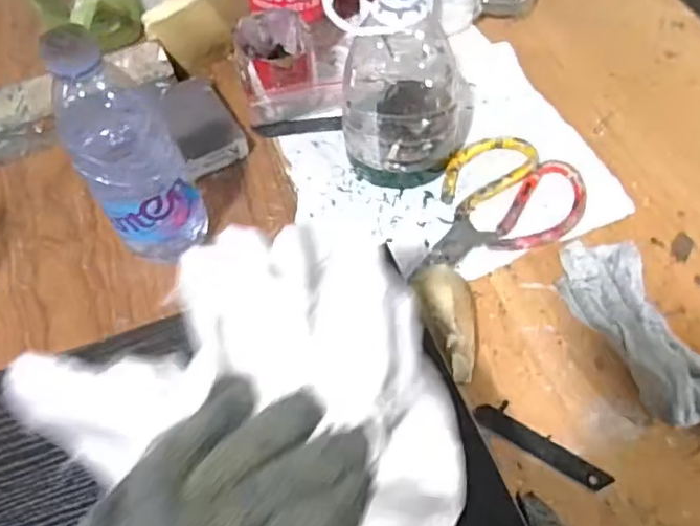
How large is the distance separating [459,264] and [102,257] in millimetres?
300

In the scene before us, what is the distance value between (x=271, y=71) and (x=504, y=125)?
221 mm

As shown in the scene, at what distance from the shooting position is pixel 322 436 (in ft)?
0.94

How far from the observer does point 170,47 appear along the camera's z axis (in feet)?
2.08

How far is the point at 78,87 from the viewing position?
0.40 metres

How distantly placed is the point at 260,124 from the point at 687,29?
1.519 ft

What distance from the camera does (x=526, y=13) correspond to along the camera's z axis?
680 millimetres

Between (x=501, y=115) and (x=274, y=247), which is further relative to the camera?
(x=501, y=115)

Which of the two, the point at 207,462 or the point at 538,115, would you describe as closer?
the point at 207,462

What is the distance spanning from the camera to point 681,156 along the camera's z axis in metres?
0.55

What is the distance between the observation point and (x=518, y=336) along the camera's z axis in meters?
0.46

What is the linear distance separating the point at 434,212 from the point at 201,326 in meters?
0.26

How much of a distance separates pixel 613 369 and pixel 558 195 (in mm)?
162

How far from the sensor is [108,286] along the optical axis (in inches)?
20.22

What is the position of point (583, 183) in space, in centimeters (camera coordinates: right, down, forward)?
(20.3, -6.8, 52.9)

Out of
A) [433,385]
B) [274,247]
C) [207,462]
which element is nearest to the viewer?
[207,462]

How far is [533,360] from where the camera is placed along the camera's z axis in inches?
17.59

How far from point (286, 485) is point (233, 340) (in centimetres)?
9.5

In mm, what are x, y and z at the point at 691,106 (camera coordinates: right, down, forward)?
(323, -148, 577)

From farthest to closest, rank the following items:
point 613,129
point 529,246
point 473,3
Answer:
point 473,3
point 613,129
point 529,246

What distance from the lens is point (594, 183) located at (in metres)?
0.53

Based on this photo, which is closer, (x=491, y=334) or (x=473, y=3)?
(x=491, y=334)

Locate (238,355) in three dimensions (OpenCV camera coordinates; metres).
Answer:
(-0.057, 0.048, 0.317)
